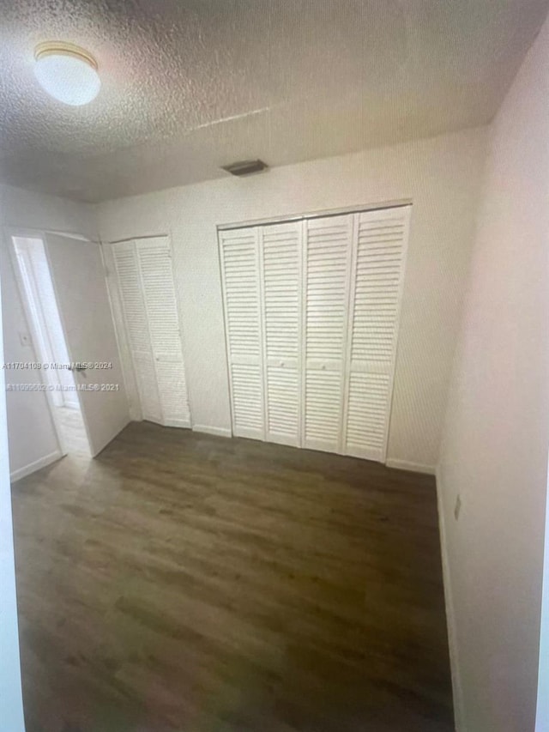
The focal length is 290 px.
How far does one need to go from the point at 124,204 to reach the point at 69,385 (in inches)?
72.0

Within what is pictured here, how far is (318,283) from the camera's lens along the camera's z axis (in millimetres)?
2289

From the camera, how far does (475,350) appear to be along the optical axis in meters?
1.46

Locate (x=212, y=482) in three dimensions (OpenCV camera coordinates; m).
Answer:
(-0.50, 0.94, 2.37)

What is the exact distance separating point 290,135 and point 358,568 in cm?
245

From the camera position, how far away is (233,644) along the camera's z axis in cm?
129

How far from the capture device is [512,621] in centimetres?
74

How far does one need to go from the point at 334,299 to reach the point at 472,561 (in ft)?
5.67

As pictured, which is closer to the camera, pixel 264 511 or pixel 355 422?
pixel 264 511

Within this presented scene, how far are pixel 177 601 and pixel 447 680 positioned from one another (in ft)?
3.98

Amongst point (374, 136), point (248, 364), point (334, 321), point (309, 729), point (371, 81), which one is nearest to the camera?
point (309, 729)

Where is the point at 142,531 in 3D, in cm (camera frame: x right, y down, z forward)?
(-86, 108, 193)

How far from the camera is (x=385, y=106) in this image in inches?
56.9

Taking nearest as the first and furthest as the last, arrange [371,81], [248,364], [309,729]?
[309,729] → [371,81] → [248,364]

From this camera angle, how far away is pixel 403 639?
4.22 ft

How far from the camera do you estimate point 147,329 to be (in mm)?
3055

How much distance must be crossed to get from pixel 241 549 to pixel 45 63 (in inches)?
92.3

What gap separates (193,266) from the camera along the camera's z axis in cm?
266

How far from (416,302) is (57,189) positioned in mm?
2946

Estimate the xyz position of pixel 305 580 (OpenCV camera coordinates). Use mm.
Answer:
(165, 1131, 1554)

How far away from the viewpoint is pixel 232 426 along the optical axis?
9.82 feet

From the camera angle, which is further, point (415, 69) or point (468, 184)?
point (468, 184)

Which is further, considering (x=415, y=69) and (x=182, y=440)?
(x=182, y=440)
